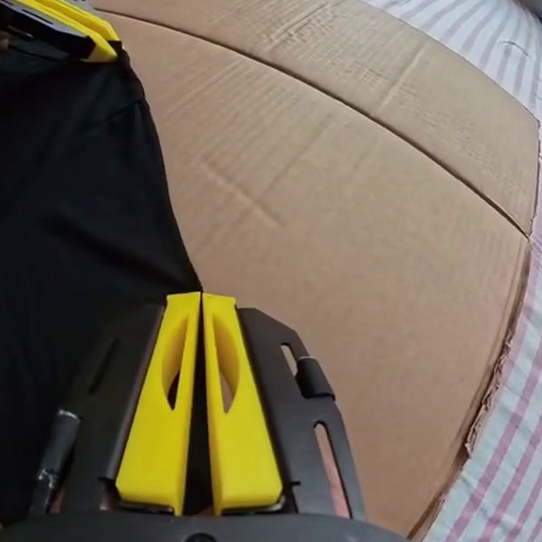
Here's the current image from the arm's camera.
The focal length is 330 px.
[request] Under 20 cm from the camera, point x=394, y=82? (yes/no)
[reply] No.
[request] Under 74 cm from the camera, point x=348, y=301? (yes/no)
[reply] Yes.
[request] Under 30 cm from the camera, point x=293, y=194? (yes/no)
[reply] No.
[request] Under 20 cm from the camera, point x=52, y=76? (yes/no)
[reply] No.
[request] Under 20 cm from the camera, point x=124, y=92? (yes/no)
[reply] No.
[request] Under 40 cm from the camera, point x=14, y=293? (yes/no)
[reply] Yes.
